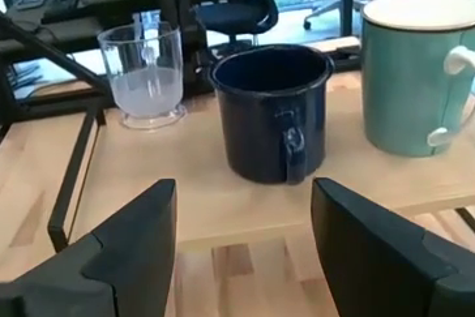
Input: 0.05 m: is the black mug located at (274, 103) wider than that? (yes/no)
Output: yes
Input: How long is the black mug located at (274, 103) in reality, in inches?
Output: I'd say 5 in.
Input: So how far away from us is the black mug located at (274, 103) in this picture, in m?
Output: It's 0.31 m away.
